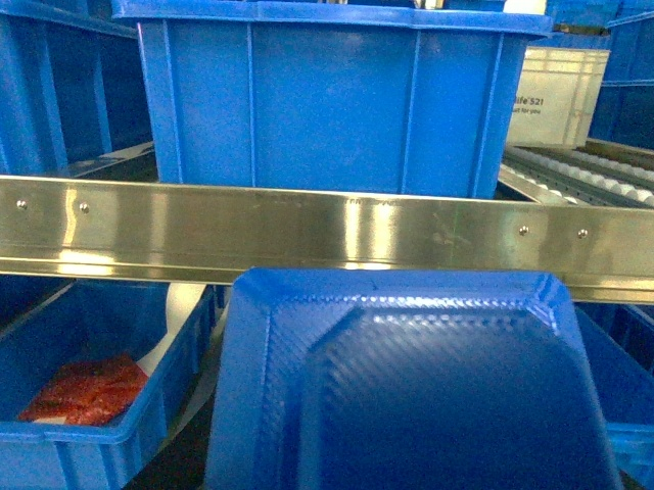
<question>What's the depth to the point at (384, 170)? A rough figure will do.</question>
<answer>Roughly 0.36m from the viewpoint.</answer>
<question>If I'm looking through this camera, how far away is the point at (604, 118)? A rough figure will do.</question>
<answer>Estimated at 1.16m.</answer>
<question>The point at (628, 84) — depth? A rough figure will do.</question>
<answer>Roughly 1.05m from the viewpoint.</answer>
